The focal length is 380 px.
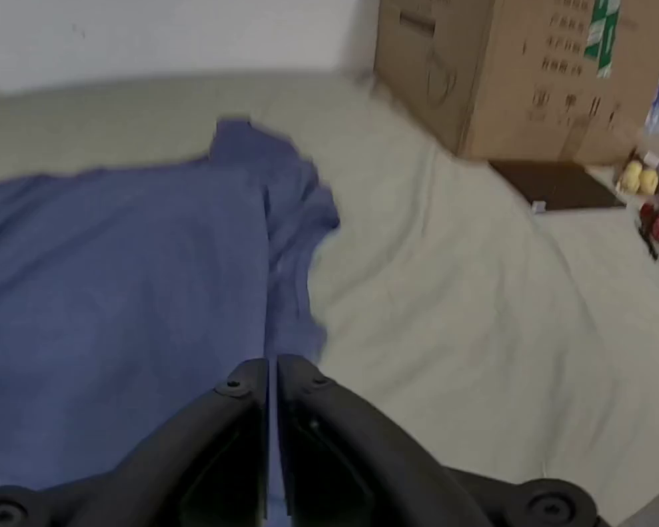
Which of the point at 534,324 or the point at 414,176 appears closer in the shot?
the point at 534,324

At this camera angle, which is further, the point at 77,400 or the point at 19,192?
the point at 19,192

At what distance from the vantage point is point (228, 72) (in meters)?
0.963

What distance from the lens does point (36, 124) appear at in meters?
0.651

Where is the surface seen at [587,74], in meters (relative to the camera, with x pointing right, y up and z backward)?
(0.515, 0.331, -0.567)

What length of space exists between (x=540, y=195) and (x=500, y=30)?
0.940 ft

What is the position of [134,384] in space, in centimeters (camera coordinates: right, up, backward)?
(-16.4, -11.2, -29.4)

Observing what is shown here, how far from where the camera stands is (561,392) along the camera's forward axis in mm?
335

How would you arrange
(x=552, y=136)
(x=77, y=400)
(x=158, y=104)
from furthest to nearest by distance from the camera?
1. (x=158, y=104)
2. (x=552, y=136)
3. (x=77, y=400)

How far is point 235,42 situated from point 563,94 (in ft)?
2.868

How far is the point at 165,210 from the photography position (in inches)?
18.11

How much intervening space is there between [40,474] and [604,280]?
66.2cm

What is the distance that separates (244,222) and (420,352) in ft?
0.823

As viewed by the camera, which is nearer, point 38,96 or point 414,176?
point 414,176

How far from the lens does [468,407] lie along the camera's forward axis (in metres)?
0.324

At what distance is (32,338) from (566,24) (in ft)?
2.922

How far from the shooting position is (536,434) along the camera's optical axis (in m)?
0.304

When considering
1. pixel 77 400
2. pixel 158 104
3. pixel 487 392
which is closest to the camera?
pixel 77 400

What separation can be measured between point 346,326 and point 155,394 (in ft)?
0.623

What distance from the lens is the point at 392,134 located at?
71.6 centimetres

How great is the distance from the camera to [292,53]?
100.4 centimetres

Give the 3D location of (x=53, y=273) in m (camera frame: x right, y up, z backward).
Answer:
(-0.311, -0.024, -0.358)

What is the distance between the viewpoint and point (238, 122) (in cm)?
61.1
